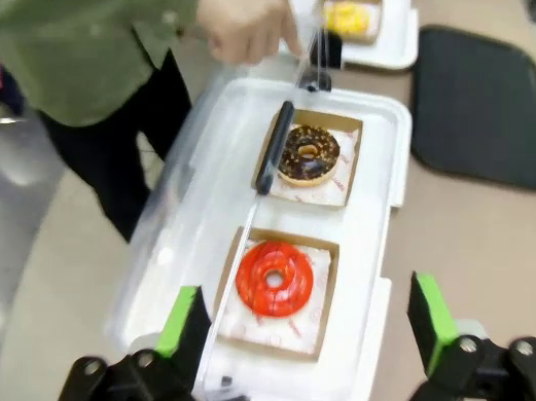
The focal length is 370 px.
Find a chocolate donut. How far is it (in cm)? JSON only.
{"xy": [312, 150], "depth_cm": 51.9}
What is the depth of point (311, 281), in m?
0.429
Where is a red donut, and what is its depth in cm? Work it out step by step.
Location: (271, 257)
Edge pixels: (236, 273), (311, 285)
Size in the image = √((311 − 236)² + (285 − 273)²) = 76 px
Physical size ≈ 9.1 cm
Depth = focal length × physical size / size in the image = 370 × 9.1 / 76 = 44.3 cm
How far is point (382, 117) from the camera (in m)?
0.555
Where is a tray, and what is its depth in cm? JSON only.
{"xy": [186, 253], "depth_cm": 48.1}
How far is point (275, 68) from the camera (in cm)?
64.2
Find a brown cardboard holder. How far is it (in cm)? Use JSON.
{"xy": [261, 348], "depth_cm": 40.5}
